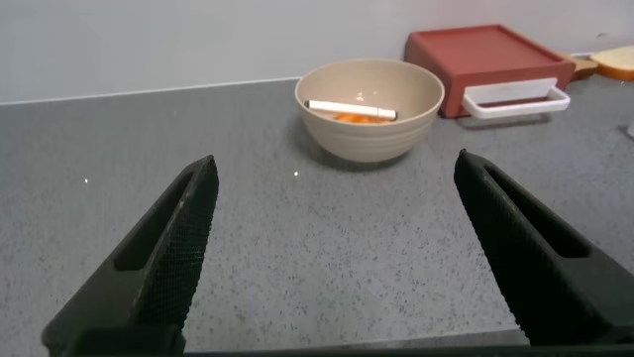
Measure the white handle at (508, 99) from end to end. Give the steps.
Real size ≈ 15.7 cm
Edges: (463, 104), (564, 93)
Size in the image = √((564 − 463)² + (104 − 93)²) = 102 px
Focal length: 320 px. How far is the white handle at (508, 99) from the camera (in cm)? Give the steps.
Distance = focal length × real size ÷ size in the image = 320 × 15.7 ÷ 102 = 49.3 cm
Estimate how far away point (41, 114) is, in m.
0.650
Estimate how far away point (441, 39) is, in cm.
62.7
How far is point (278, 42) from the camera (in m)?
0.654
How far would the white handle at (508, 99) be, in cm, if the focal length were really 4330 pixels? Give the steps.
Distance = focal length × real size ÷ size in the image = 4330 × 15.7 ÷ 102 = 666.5 cm
